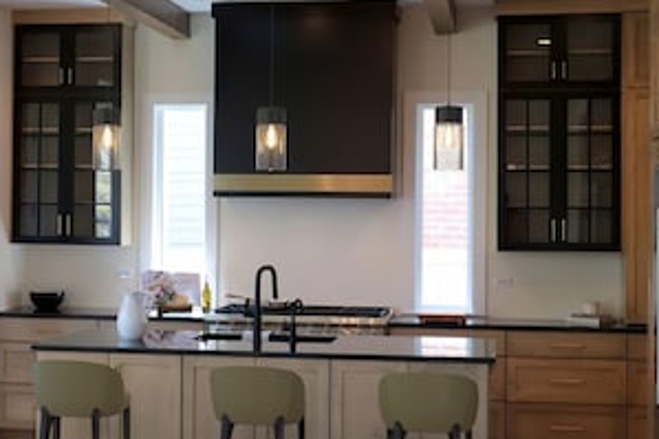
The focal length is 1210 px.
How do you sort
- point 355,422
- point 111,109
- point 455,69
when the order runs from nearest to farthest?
point 355,422 < point 111,109 < point 455,69

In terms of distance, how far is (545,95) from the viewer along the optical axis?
25.1 ft

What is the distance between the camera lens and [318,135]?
25.1 ft

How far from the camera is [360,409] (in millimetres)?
5578

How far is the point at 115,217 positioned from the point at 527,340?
2781mm

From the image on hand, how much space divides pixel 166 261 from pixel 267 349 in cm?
272

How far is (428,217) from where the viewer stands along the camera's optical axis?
26.3 ft

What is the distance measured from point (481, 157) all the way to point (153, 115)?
2.24 m

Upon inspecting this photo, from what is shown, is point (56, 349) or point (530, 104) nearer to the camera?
point (56, 349)

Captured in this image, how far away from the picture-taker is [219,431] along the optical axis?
5.68 metres

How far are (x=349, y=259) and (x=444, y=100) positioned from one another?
3.97 feet

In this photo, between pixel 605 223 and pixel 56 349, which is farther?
pixel 605 223

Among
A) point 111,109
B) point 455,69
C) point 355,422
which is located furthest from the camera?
point 455,69

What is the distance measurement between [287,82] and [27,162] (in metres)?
1.87

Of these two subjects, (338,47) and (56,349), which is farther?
(338,47)

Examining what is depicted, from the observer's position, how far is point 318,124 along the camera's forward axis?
302 inches

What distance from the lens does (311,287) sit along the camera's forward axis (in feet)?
26.4

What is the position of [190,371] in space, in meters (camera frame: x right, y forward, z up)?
(-0.66, 5.67, -0.72)

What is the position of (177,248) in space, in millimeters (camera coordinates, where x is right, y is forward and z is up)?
(-1042, 8213, -196)

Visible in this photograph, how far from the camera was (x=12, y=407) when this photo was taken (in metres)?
7.69

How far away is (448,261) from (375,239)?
0.50m

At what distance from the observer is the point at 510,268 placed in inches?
309

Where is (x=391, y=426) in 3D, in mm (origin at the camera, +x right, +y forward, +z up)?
(256, 5117, -870)
